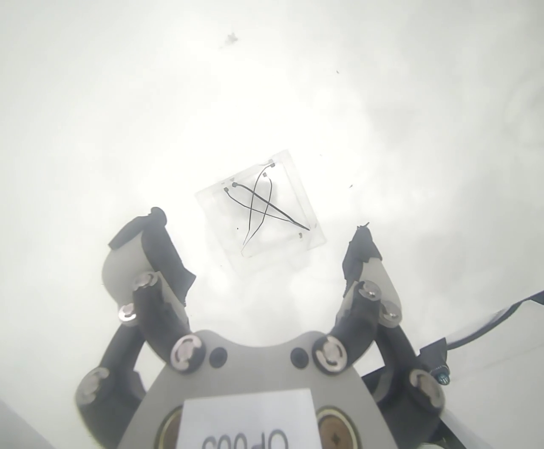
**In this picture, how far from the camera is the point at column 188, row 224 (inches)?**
around 8.6 in

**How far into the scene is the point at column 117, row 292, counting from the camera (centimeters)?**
around 8.2 cm

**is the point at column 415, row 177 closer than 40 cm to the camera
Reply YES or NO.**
YES

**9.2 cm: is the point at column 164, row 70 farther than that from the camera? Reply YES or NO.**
YES

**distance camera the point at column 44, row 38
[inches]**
around 7.5 in

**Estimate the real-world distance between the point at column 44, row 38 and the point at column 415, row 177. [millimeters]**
around 409 mm

